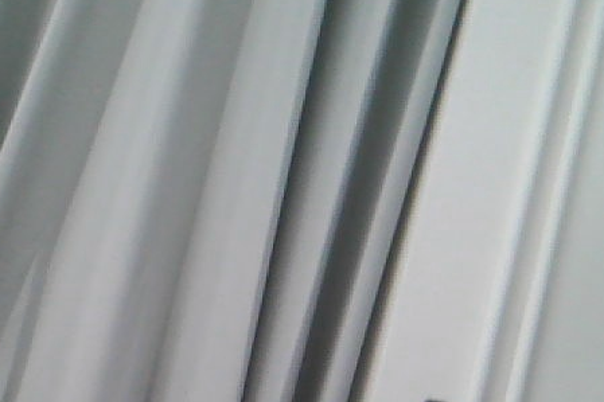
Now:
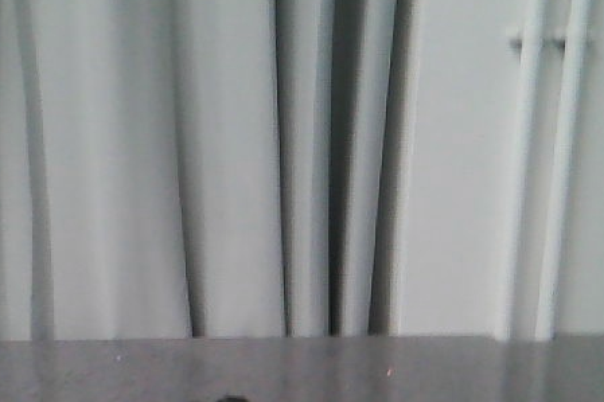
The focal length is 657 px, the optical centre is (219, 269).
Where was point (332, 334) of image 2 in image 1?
out of view
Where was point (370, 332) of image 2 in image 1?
out of view
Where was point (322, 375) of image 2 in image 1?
out of view
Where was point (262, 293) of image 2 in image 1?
out of view
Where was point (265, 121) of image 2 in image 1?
out of view
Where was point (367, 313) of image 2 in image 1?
out of view
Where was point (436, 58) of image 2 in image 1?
out of view
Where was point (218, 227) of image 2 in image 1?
out of view
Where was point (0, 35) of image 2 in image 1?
[6, 330]
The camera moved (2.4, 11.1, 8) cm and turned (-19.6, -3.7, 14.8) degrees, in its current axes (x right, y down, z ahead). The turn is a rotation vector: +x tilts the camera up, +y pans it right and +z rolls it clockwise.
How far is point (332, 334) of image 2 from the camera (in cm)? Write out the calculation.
In image 1: out of view, so can't triangulate
Depth ≈ 78.8 cm
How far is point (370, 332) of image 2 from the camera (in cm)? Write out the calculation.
In image 1: out of view, so can't triangulate
Depth ≈ 79.7 cm
